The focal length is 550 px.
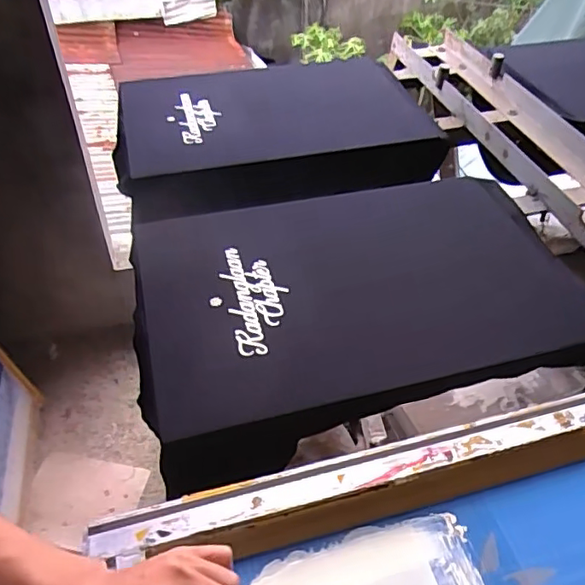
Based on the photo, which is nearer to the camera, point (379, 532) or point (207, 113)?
point (379, 532)

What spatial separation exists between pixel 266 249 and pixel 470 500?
1.919 feet

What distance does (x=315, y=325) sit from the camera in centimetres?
77.7

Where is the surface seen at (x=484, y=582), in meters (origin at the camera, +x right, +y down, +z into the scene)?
(0.184, 0.276, 0.523)

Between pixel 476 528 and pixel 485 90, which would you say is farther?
pixel 485 90

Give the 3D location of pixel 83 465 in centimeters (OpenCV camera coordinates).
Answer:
(-59.6, 49.4, 159.6)

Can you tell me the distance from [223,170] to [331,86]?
1.269 feet

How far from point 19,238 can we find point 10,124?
36.9 centimetres

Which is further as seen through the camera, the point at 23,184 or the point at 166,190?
the point at 23,184

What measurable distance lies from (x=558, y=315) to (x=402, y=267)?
0.357m

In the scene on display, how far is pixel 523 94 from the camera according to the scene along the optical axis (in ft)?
4.278

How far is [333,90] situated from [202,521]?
103.1cm

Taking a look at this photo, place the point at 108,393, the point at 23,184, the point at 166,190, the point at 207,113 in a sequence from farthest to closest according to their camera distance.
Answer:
the point at 108,393, the point at 23,184, the point at 207,113, the point at 166,190

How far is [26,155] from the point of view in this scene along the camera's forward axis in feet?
4.786

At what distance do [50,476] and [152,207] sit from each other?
906 mm

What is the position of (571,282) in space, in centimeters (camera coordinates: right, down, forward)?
(43.9, -1.7, 85.2)

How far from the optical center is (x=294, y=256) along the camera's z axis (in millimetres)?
1047

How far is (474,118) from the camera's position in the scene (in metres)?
1.171

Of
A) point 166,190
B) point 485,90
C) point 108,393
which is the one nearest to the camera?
point 166,190

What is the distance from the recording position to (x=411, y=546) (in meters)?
0.543

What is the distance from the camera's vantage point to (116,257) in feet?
5.820

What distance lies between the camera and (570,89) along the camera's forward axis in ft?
5.591

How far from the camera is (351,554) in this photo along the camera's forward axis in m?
0.538
